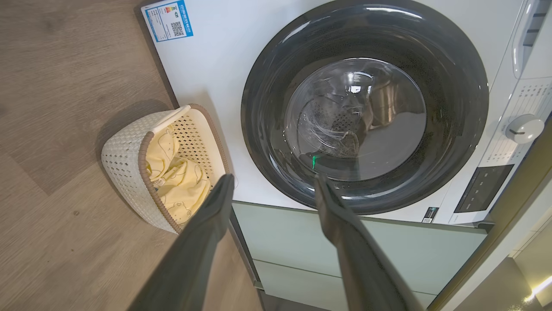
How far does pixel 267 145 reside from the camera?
0.526 m

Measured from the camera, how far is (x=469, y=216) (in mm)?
529

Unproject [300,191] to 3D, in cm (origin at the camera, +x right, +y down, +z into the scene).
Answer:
(6.6, 10.9, 57.4)

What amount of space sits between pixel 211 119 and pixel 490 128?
23.49 inches

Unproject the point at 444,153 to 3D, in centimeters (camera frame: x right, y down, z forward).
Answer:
(34.6, 0.4, 42.5)

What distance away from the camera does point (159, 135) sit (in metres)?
0.468

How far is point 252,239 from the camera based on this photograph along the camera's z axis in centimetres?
90.3

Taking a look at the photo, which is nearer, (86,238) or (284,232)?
(86,238)

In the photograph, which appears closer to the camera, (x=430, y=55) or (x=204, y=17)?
(x=430, y=55)

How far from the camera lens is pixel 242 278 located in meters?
1.105

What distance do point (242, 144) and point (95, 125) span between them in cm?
32.5

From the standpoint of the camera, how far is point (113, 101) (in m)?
0.437

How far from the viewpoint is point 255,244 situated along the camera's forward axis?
915mm

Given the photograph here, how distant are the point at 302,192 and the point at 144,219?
1.288ft

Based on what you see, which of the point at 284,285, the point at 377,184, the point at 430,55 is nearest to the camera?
the point at 430,55

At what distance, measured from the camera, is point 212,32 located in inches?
17.30

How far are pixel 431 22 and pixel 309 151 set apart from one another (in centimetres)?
35.0

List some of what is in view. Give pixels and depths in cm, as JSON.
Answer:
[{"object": "door", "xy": [364, 106], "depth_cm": 45.8}]
